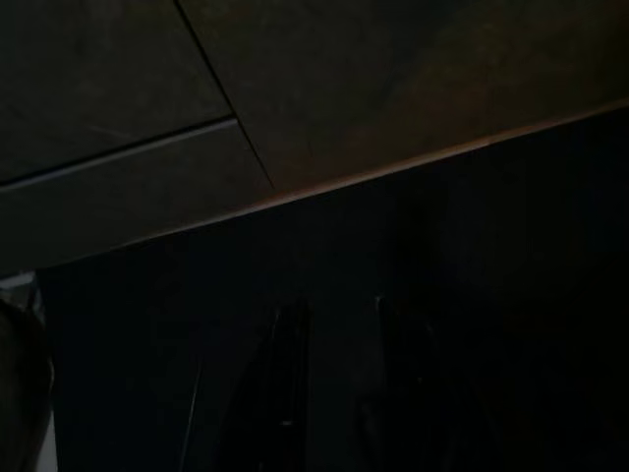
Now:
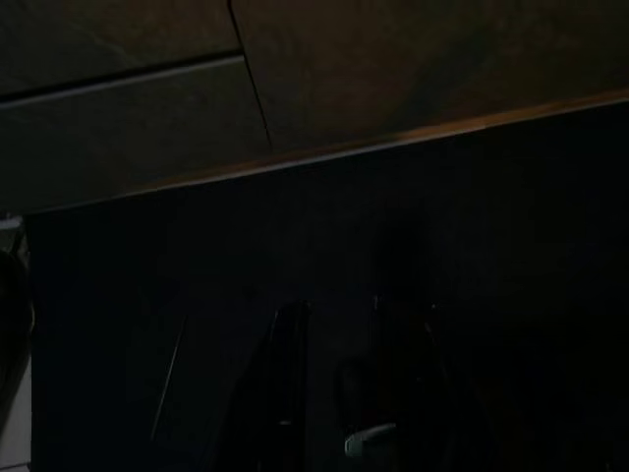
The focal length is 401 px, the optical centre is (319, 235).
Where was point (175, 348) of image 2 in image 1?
[194, 392]
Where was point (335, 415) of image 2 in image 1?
[359, 449]
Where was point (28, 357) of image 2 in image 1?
[50, 412]
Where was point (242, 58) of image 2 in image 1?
[235, 121]
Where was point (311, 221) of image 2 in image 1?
[319, 254]
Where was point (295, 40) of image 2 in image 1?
[287, 100]
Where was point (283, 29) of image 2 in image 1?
[274, 93]
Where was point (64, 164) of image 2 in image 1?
[70, 227]
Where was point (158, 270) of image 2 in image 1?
[171, 315]
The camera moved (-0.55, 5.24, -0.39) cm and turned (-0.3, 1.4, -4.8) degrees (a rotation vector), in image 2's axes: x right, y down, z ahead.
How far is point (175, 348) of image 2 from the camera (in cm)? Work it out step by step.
In image 1: (194, 392)
Lens distortion: small
Corrected for the turn = (194, 392) rotated by (0.3, -1.4, 4.8) degrees = (171, 379)
Disparity in y = 379 − 348 = 31 px
Pixels from centre = 379 − 235 = 144 px
Depth = (focal length × move down − pixels from centre × move ahead) ÷ disparity = (401 × 5.24 − 144 × (-0.39)) ÷ 31 = (2101.24 − (-56.16)) ÷ 31 = 2157.4 ÷ 31 = 69.6 cm
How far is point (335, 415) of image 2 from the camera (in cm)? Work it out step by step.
In image 1: (359, 449)
Lens distortion: small
Corrected for the turn = (359, 449) rotated by (0.3, -1.4, 4.8) degrees = (331, 448)
Disparity in y = 448 − 415 = 33 px
Pixels from centre = 448 − 235 = 213 px
Depth = (focal length × move down − pixels from centre × move ahead) ÷ disparity = (401 × 5.24 − 213 × (-0.39)) ÷ 33 = (2101.24 − (-83.07)) ÷ 33 = 2184.31 ÷ 33 = 66.2 cm
